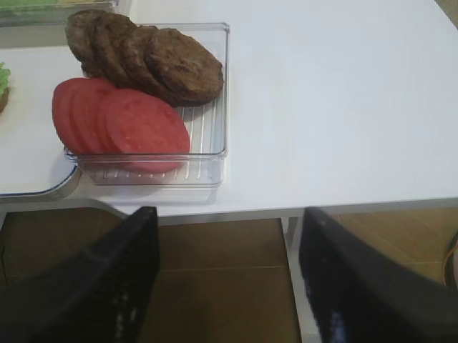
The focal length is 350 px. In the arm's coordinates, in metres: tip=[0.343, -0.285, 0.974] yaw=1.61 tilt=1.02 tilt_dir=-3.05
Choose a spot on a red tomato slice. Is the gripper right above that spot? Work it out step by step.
Red tomato slice: at (64, 92)
Where the gripper would land: (247, 328)
Gap right in the image ≈ -0.144 m
Gap up in the image ≈ 0.165 m
Image right, in the arm's axes = (cos(yaw), sin(yaw)) = (cos(1.61), sin(1.61)) = (-0.039, 0.999)
Image up, in the arm's axes = (-sin(yaw), cos(yaw)) = (-0.999, -0.039)
Move = gap right × image right + gap up × image up = -0.144 × (-0.039, 0.999) + 0.165 × (-0.999, -0.039) = (-0.159, -0.150) m
Goal = tip + move = (0.343, -0.285) + (-0.159, -0.150) = (0.184, -0.435) m
Distance to move = √((-0.159)² + (-0.150)²) = 0.219 m
Lined up (within 0.02 m)? 0.219 ≥ 0.02, so no
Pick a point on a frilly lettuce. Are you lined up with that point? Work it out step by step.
Frilly lettuce: at (5, 73)
Where the gripper would land: (247, 328)
Gap right in the image ≈ -0.257 m
Gap up in the image ≈ 0.253 m
Image right, in the arm's axes = (cos(yaw), sin(yaw)) = (cos(1.61), sin(1.61)) = (-0.039, 0.999)
Image up, in the arm's axes = (-sin(yaw), cos(yaw)) = (-0.999, -0.039)
Move = gap right × image right + gap up × image up = -0.257 × (-0.039, 0.999) + 0.253 × (-0.999, -0.039) = (-0.243, -0.267) m
Goal = tip + move = (0.343, -0.285) + (-0.243, -0.267) = (0.100, -0.552) m
Distance to move = √((-0.243)² + (-0.267)²) = 0.361 m
Lined up (within 0.02 m)? 0.361 ≥ 0.02, so no
